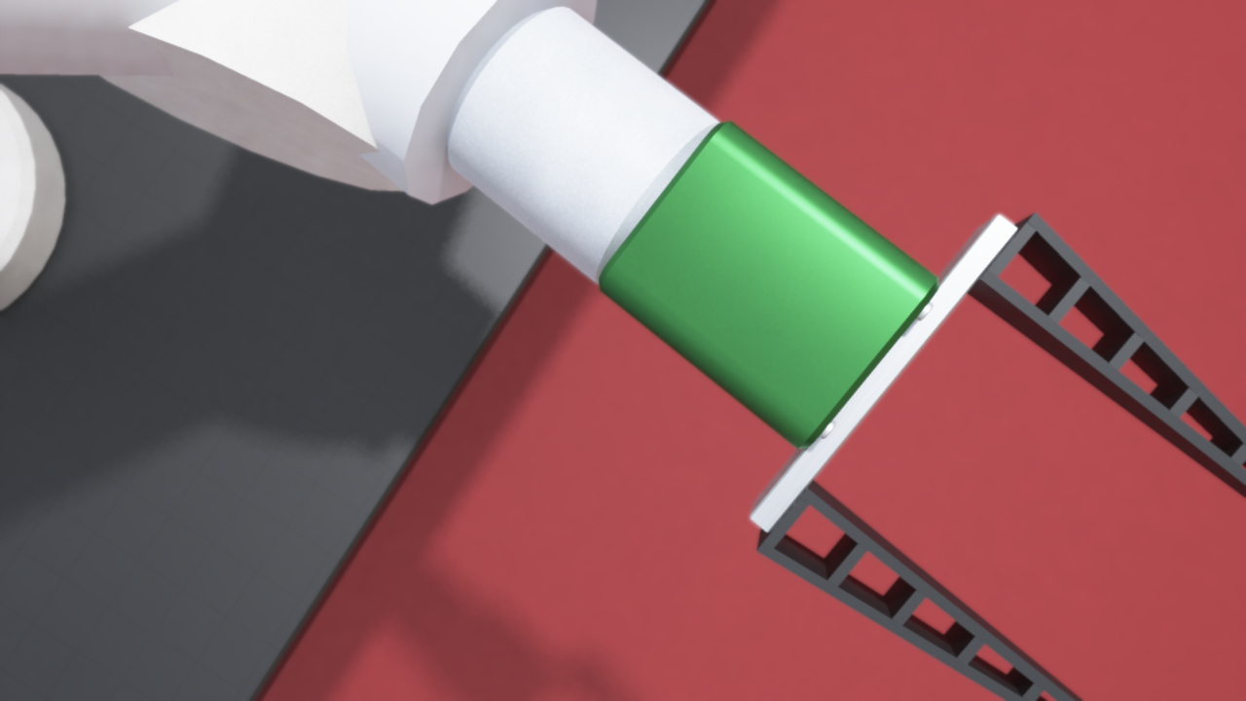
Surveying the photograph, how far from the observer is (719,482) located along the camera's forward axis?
3.599 feet

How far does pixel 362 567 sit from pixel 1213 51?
1.105m

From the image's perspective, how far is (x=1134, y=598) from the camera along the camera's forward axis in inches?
43.56

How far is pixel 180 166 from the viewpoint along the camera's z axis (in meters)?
0.489

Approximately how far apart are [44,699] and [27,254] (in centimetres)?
20.0

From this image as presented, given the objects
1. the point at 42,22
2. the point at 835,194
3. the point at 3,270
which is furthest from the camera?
the point at 835,194

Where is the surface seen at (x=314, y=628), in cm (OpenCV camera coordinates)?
(-31.8, 28.7, 106.2)

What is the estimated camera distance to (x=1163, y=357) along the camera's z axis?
0.751 ft

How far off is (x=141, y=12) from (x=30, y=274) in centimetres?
30.6

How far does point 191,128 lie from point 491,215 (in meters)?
0.149

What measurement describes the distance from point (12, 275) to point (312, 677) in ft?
2.311

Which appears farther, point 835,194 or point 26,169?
point 835,194

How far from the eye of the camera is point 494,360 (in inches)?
43.22

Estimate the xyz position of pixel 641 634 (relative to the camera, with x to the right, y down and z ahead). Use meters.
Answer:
(0.019, 0.297, 1.077)

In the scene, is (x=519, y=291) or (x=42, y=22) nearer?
(x=42, y=22)

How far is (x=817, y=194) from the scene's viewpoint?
230mm

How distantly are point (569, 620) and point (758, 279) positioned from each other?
90.1cm

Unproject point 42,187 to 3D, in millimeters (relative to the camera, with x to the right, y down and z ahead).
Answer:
(-260, -73, 460)

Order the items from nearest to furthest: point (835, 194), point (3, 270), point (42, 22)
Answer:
point (42, 22) → point (3, 270) → point (835, 194)

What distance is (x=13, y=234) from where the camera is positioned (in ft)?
1.473

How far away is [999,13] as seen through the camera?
1164mm

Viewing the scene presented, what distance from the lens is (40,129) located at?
47.4 centimetres

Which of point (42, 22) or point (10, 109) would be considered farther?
point (10, 109)
